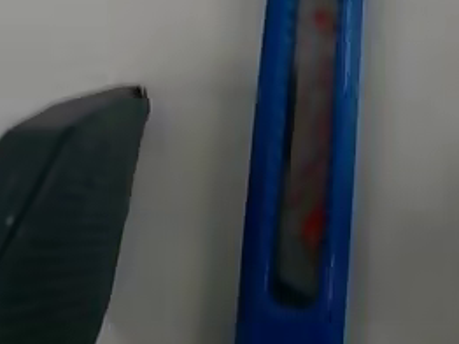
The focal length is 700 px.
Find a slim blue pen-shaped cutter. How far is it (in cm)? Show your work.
Position in the image: (303, 144)
Edges: (261, 66), (357, 73)
Apparent span = √((357 - 261)² + (73 - 66)²) = 96 px
Actual span ≈ 1.4 cm
Distance = focal length · actual span / apparent span = 700 · 1.4 / 96 = 10.2 cm
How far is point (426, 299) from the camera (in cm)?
9.5
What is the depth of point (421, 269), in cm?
9.6
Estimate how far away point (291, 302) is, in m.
0.090
